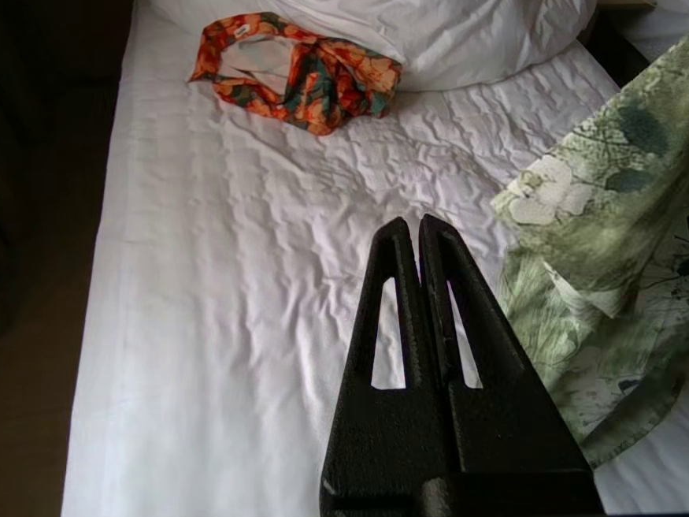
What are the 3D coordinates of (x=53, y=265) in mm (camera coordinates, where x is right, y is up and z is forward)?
(-862, -20, 1531)

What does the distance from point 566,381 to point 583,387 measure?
21 millimetres

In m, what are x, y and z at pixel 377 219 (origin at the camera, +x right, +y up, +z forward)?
(0.060, 0.070, 0.908)

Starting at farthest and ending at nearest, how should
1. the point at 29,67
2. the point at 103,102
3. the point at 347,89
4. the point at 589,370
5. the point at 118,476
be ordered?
the point at 103,102 → the point at 29,67 → the point at 347,89 → the point at 118,476 → the point at 589,370

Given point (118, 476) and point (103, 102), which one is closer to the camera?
point (118, 476)

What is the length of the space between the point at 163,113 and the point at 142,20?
1.282 ft

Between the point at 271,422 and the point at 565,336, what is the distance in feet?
1.312

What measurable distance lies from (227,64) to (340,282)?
24.01 inches

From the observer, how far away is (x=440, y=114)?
110.9 centimetres

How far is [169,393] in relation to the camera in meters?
0.684

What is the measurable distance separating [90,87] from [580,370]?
218.0cm

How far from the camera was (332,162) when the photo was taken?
100.1cm

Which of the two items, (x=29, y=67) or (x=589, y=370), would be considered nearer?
(x=589, y=370)

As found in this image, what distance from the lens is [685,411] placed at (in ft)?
2.244

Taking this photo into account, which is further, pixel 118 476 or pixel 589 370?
pixel 118 476

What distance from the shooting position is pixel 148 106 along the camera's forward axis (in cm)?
107.8

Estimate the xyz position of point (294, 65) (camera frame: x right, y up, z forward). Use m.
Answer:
(-0.098, 0.384, 1.009)

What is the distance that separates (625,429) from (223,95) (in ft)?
3.119

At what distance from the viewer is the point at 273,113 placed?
3.487ft

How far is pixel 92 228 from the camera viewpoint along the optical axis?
5.347ft

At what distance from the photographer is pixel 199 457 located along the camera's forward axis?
2.074ft

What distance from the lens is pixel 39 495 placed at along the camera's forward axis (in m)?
1.131

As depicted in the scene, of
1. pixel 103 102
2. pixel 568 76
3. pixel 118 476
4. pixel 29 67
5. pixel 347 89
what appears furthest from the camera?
pixel 103 102
